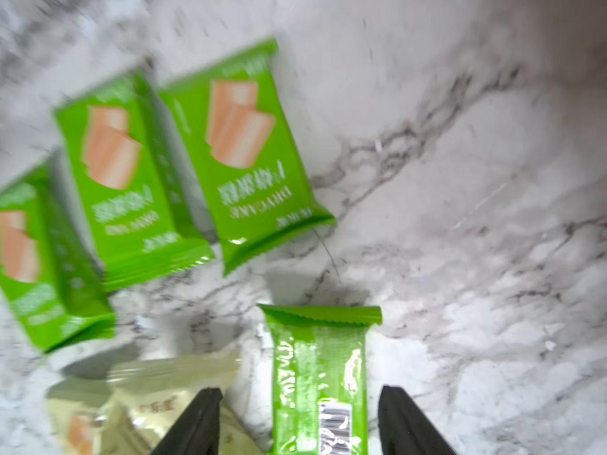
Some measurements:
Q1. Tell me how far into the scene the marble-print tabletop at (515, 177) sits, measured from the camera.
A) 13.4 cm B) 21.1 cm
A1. A

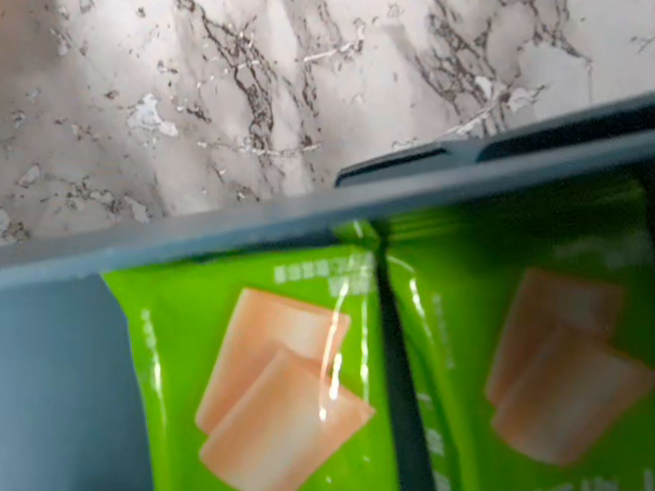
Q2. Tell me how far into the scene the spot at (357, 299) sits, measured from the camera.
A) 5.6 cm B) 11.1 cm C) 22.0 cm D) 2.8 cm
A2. B

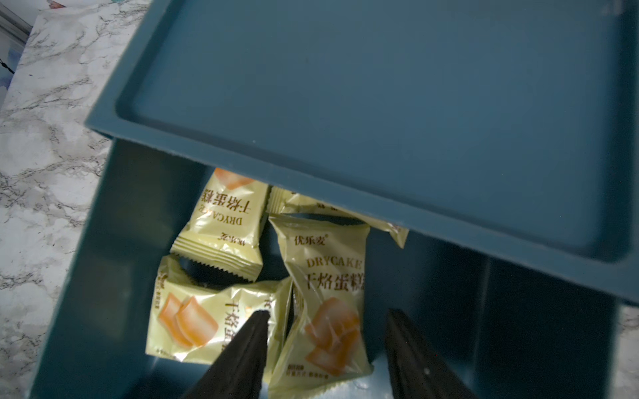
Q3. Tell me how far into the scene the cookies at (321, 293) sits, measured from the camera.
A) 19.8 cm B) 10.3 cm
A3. B

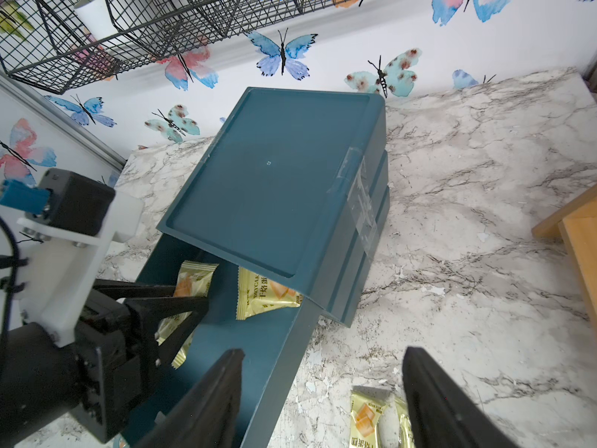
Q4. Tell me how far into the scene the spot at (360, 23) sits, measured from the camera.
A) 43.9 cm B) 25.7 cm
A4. A

